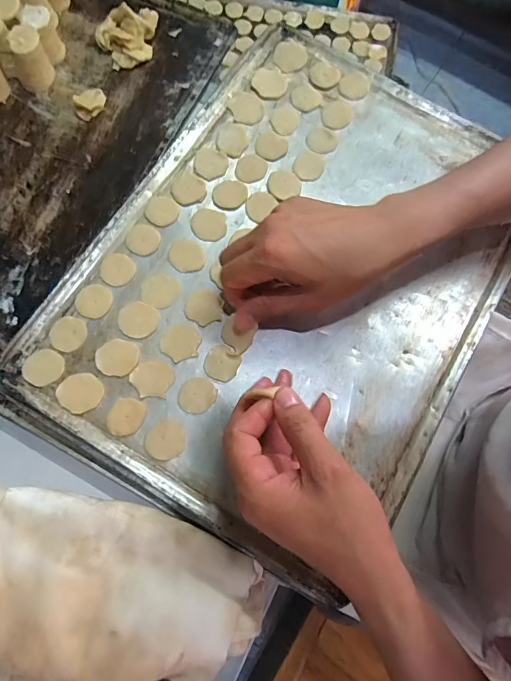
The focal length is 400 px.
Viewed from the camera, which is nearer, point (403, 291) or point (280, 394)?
point (280, 394)

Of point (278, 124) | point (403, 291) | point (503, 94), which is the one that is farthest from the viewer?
point (503, 94)

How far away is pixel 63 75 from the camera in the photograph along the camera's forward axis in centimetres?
45.8

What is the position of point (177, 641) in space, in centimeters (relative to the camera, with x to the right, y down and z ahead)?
(-5.6, 21.9, 27.8)

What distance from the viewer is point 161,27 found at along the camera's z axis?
47.8 cm

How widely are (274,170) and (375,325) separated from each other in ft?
0.593

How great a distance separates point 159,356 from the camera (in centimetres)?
33.9

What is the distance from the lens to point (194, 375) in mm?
338

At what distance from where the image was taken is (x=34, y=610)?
0.284 m

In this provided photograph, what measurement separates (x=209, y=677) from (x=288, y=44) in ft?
1.915

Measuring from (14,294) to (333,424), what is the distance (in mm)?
322

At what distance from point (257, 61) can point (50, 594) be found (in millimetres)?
521

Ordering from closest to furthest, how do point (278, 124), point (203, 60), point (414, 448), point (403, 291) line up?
1. point (414, 448)
2. point (403, 291)
3. point (278, 124)
4. point (203, 60)

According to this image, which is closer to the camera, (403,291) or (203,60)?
(403,291)

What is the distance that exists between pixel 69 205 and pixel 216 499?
0.326 m

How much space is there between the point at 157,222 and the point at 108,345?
0.404ft

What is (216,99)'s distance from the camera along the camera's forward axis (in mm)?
416

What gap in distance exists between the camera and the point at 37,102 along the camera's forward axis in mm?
447

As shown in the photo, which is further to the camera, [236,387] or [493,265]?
[493,265]

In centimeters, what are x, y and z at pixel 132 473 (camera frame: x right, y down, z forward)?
(-9.7, 10.6, 31.0)

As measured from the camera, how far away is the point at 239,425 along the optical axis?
0.859 feet

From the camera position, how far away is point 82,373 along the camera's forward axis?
0.332 meters

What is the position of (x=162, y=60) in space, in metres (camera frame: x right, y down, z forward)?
(-0.105, -0.317, 0.470)
